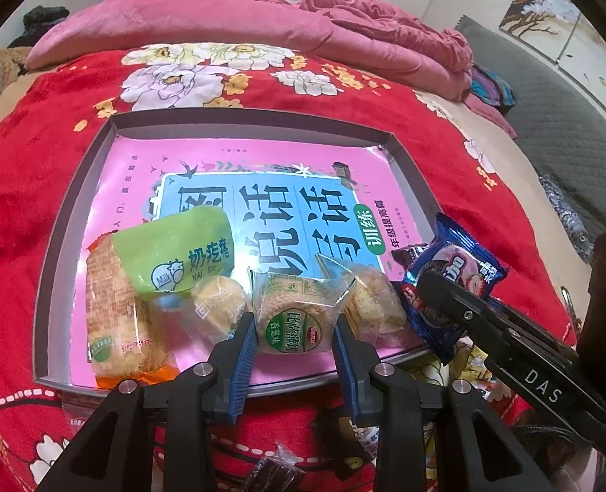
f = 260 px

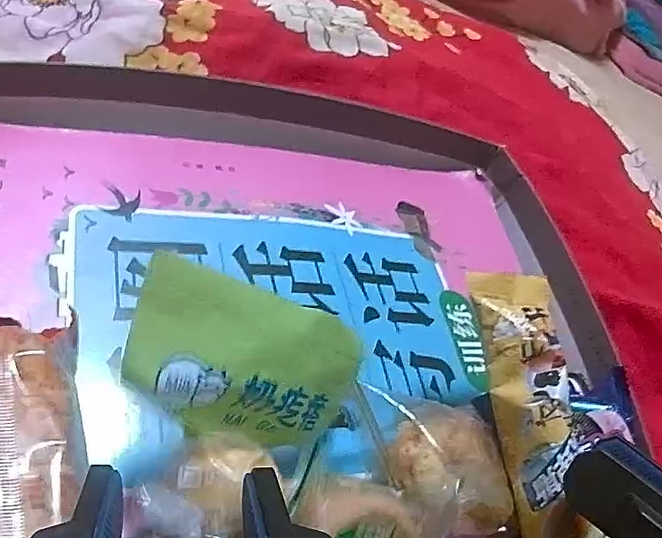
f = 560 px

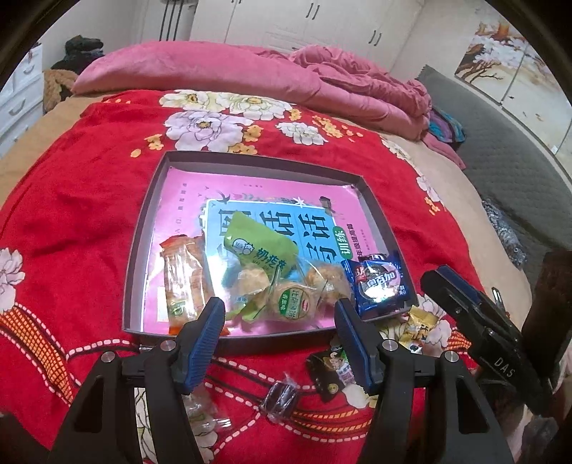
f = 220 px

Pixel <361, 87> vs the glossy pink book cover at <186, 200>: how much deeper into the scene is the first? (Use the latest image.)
0.344 metres more distance.
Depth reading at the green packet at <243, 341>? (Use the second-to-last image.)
It's 0.133 metres away.
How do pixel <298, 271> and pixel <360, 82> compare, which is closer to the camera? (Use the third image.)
Pixel <298, 271>.
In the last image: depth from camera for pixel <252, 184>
Depth: 0.291 metres.
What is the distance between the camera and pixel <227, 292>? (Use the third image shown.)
Close to 0.200 metres.
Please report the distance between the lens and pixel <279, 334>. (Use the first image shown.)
Approximately 0.109 metres.
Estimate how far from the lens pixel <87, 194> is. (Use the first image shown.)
Around 0.145 metres.
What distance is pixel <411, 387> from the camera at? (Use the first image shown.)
It's 0.067 metres away.
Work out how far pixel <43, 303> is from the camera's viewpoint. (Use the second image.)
0.172 metres or so.
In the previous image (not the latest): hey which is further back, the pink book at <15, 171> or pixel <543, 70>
It would be pixel <543, 70>.
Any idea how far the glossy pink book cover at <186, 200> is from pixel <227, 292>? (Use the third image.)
Close to 0.125 metres.
